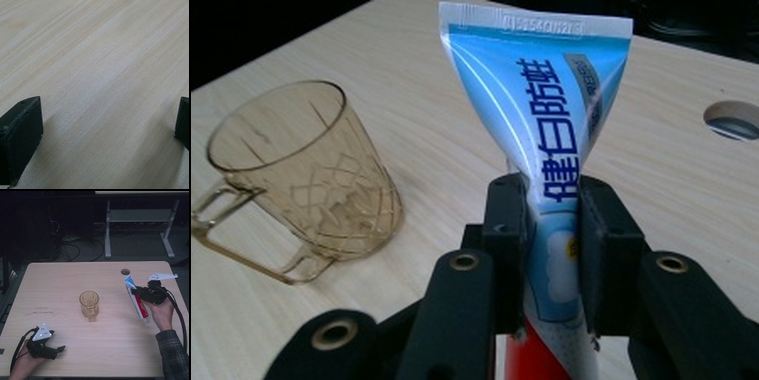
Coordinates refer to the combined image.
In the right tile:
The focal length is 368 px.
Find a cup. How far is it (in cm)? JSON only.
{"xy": [301, 178], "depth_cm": 19.2}
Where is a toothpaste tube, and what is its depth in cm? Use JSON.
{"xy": [546, 101], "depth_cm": 9.7}
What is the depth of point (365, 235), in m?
0.248
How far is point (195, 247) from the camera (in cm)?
28.6
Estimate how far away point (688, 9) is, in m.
1.612
